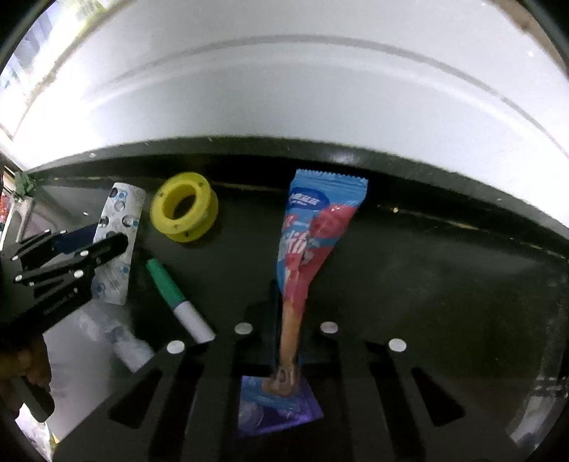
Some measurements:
What is the true 3D distance from point (423, 285) to point (258, 66) (centimeters)? Answer: 16.8
What is the true 3D distance from point (293, 221) to point (460, 247) (centimeters)? Answer: 13.8
What is the true 3D distance from point (460, 322) to point (269, 125) (centimeters)? Answer: 19.3
Camera-to-point (460, 247) range (centimeters)? Answer: 13.2
How far is point (423, 285) from where the picture was taken (centimeters)? Answer: 12.6
Point (460, 322) or point (141, 189): which one is nearer the camera? Answer: point (460, 322)
